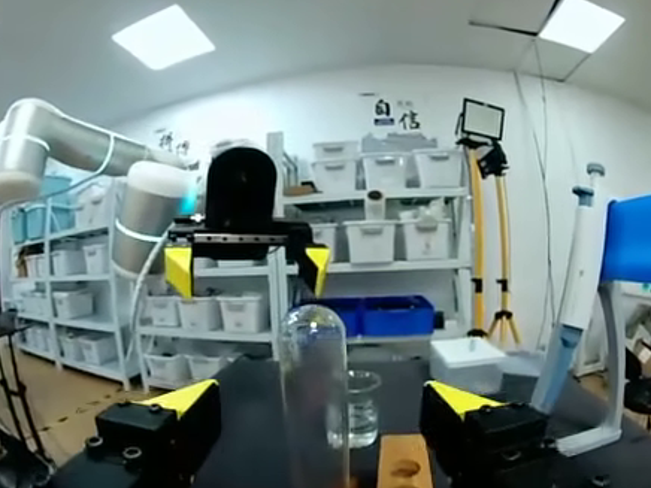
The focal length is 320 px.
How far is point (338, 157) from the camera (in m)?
1.890
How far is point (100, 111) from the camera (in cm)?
235.0
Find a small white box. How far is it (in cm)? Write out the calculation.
Pixel: (371, 239)
Endpoints: (348, 243), (394, 240)
Size in the image = sqrt((394 - 348)**2 + (243 - 240)**2) = 46 px
True size ~ 25.5 cm
Depth = focal length * true size / size in the image = 320 * 25.5 / 46 = 177.4 cm
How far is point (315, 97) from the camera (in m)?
2.324
